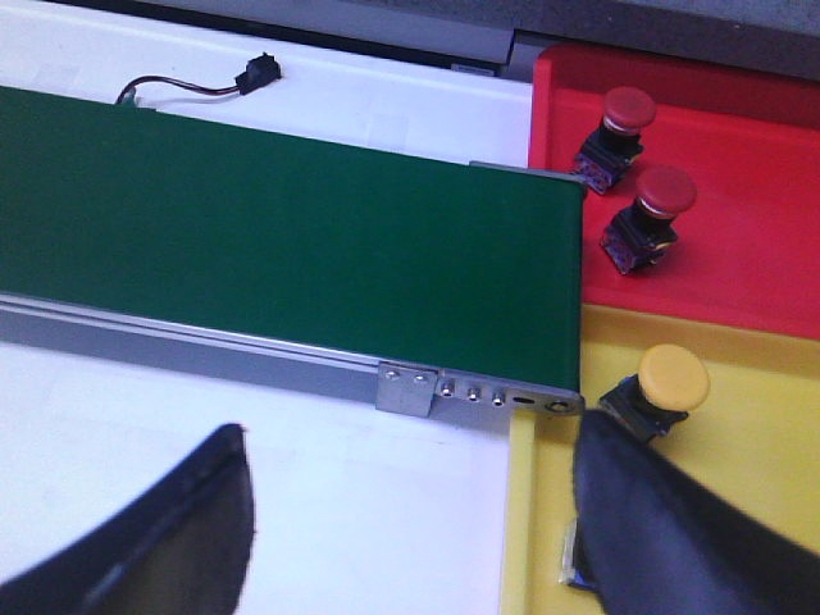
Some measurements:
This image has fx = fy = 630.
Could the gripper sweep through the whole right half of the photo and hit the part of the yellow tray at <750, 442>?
yes

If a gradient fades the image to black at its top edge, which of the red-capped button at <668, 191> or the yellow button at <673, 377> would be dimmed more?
the red-capped button

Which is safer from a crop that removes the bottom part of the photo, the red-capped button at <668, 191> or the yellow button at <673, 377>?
the red-capped button

